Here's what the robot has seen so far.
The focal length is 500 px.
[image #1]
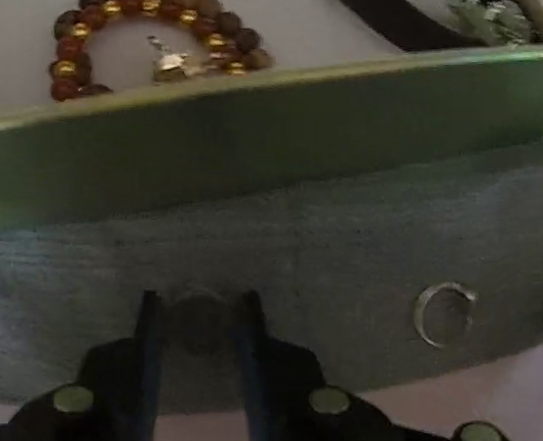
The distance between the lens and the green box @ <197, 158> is 9.6 centimeters.
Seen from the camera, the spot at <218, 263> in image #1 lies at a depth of 13.6 centimeters.
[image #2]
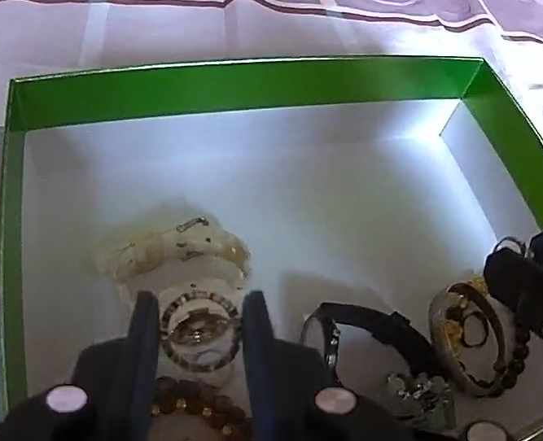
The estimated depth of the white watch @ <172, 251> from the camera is 23.2 centimeters.
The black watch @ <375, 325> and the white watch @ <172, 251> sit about 10.5 centimeters from each other.
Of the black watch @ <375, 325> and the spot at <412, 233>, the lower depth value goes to the black watch @ <375, 325>.
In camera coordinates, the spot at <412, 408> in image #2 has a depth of 22.1 centimeters.
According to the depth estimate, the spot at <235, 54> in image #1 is 14.3 centimeters from the camera.
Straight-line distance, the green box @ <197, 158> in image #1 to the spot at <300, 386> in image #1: 4.8 centimeters.
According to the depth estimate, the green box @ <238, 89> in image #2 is 25.3 centimeters from the camera.
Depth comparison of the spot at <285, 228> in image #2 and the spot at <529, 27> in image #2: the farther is the spot at <529, 27> in image #2.
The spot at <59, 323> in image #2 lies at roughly 22.1 centimeters from the camera.
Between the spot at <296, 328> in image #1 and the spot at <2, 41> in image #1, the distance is 12.7 centimeters.
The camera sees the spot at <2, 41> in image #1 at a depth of 13.7 centimeters.
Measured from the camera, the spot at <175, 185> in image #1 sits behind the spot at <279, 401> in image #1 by 2.5 centimeters.
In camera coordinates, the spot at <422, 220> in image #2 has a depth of 29.9 centimeters.
